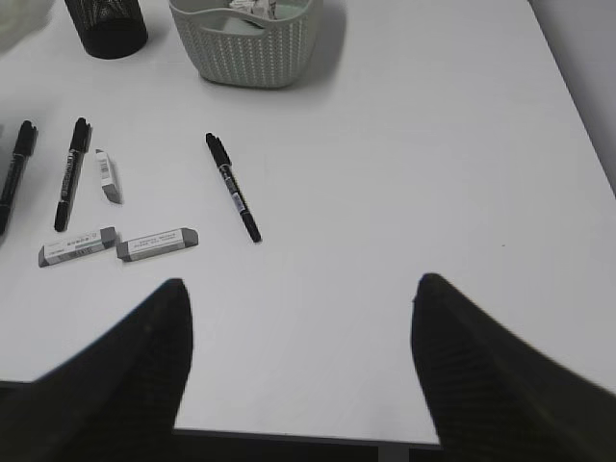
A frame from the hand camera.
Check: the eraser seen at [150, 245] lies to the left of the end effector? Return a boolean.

True

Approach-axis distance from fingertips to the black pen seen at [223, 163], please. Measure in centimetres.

Estimated 33 centimetres.

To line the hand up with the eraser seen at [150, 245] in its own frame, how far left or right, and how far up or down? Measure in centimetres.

Shift 12 centimetres left and 11 centimetres down.

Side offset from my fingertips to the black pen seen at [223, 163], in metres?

Roughly 0.07 metres left.

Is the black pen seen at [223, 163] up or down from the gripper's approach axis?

Shift down.

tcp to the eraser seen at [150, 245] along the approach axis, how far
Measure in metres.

0.25 metres along the approach axis.

